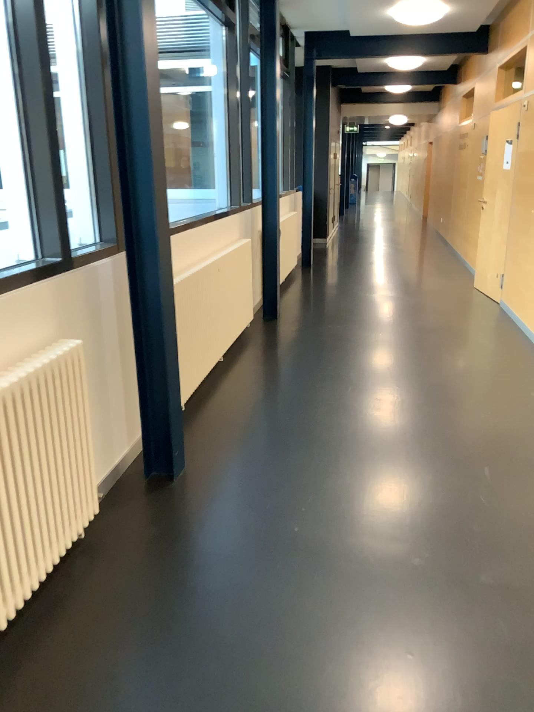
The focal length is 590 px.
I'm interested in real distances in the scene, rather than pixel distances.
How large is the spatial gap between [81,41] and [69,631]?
2381 mm

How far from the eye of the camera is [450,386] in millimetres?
3998

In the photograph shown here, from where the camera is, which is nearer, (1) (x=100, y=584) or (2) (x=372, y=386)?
(1) (x=100, y=584)

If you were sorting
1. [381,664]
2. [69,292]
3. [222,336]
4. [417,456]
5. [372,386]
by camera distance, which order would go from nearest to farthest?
[381,664] < [69,292] < [417,456] < [372,386] < [222,336]

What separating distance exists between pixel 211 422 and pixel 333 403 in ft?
2.62

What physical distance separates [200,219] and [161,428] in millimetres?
1875

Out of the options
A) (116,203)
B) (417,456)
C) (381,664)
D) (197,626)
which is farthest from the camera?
(417,456)

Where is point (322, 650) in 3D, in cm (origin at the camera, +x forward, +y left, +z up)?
(185, -18, -95)

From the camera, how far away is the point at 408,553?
231 centimetres

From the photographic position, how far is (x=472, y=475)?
287cm

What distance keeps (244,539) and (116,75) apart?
80.7 inches

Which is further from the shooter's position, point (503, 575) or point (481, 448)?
point (481, 448)

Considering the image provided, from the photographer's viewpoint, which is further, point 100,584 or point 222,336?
point 222,336

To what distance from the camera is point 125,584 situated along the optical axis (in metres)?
2.15

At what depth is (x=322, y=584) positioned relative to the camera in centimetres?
214

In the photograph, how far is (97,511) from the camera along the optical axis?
2.56m

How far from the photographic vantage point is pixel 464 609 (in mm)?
2021

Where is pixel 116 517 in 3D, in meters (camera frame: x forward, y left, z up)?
(2.56, 0.65, -0.73)

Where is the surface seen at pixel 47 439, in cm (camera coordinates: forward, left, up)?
(201, 75, -31)

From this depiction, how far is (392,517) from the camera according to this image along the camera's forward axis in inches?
100.0

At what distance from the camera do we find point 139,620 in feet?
6.47

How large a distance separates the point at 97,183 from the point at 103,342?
2.45 feet

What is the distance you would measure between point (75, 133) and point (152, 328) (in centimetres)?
88
